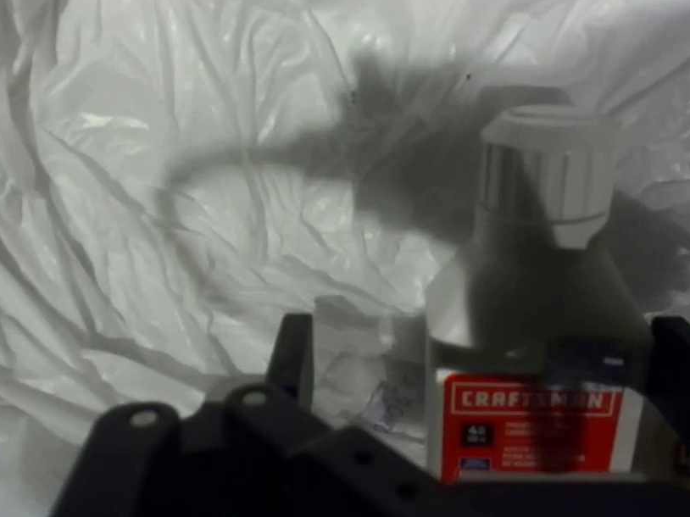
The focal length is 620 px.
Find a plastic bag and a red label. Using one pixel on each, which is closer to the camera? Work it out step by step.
Plastic bag: pixel (175, 165), depth ≈ 17.9 cm
Red label: pixel (525, 426), depth ≈ 15.9 cm
Depths: 15.9 < 17.9
Closer: red label
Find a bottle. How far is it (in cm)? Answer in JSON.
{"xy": [540, 333], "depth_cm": 15.0}
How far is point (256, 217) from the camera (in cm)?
18.4
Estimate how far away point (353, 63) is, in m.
0.163
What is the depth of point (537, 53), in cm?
15.5
